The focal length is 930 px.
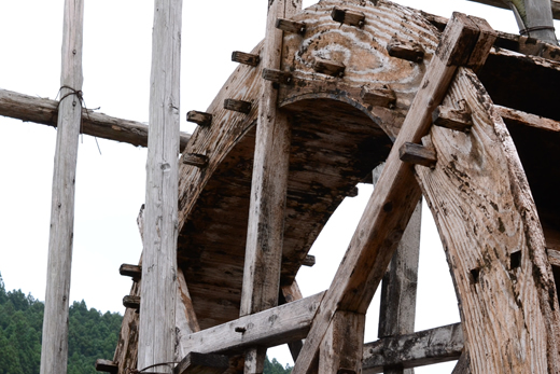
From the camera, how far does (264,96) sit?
4653mm

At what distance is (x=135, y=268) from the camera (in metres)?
6.06

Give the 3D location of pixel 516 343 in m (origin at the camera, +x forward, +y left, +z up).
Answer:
(2.59, -0.65, -0.43)

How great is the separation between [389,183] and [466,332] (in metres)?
0.81

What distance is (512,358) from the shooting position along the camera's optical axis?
2.59 meters

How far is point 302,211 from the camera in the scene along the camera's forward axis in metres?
5.44

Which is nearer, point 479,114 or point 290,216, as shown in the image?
point 479,114

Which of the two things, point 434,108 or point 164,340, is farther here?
point 164,340

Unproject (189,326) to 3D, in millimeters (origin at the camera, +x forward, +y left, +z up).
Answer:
(5243, 517, -789)

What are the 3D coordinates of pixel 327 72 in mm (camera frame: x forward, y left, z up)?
(4124, -212, 505)

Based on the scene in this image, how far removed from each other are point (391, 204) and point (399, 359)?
1.63m

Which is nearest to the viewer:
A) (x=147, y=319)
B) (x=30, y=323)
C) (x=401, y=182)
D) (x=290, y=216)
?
(x=401, y=182)

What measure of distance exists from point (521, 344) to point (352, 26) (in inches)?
78.3

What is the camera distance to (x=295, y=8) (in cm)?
486

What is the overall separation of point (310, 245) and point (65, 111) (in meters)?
1.84

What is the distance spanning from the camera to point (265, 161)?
4.53 meters

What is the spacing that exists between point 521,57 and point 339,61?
89 cm

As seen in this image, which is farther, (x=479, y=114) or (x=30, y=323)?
(x=30, y=323)

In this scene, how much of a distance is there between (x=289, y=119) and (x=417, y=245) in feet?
4.24

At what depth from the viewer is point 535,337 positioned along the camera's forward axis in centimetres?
247

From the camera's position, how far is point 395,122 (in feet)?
12.0

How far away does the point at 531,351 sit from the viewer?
2482 mm

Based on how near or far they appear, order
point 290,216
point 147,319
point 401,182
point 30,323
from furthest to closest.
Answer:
point 30,323 → point 290,216 → point 147,319 → point 401,182
